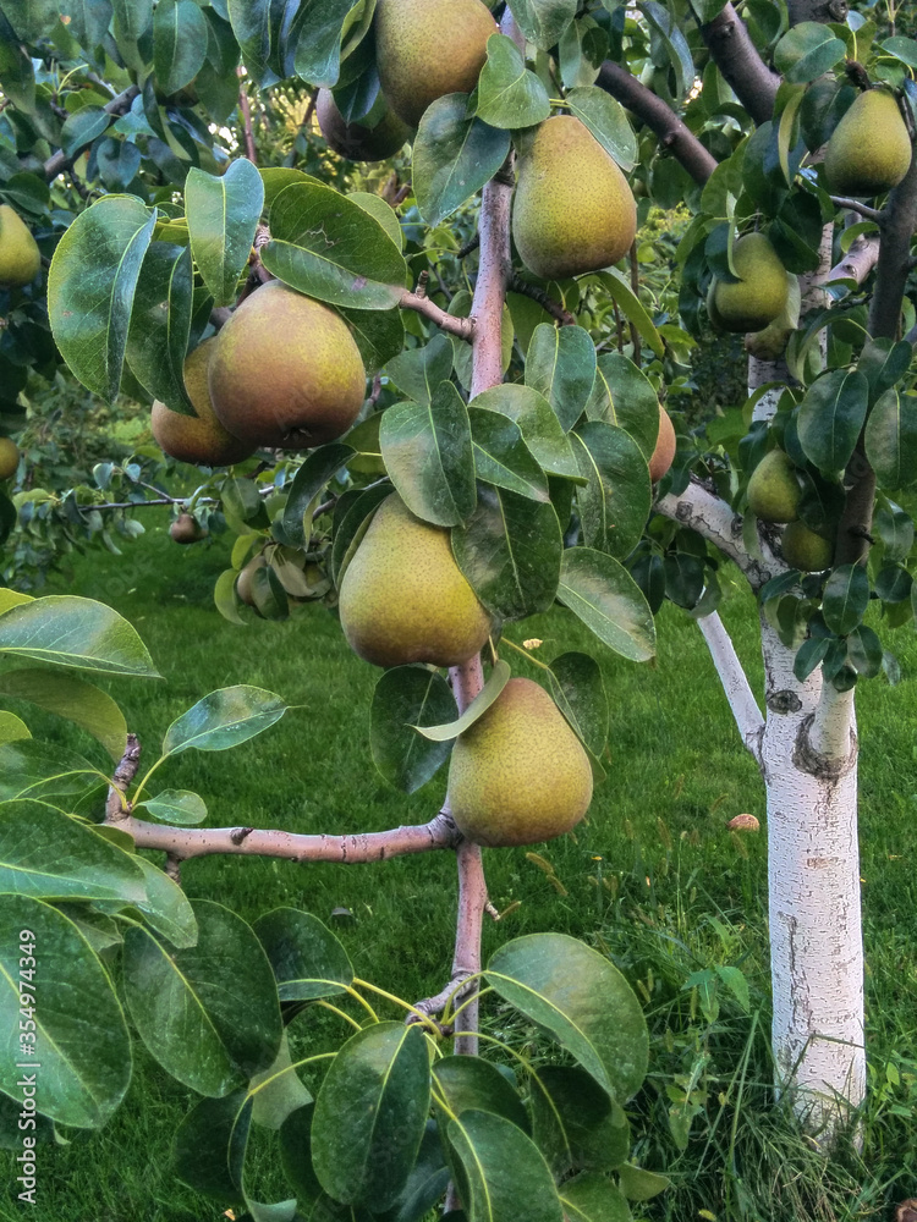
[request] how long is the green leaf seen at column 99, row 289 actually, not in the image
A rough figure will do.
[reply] 102mm
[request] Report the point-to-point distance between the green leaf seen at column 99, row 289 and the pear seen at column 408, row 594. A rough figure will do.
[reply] 226mm
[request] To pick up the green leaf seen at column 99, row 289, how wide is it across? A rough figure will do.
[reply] 45mm
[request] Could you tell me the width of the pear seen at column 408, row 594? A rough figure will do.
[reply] 70mm
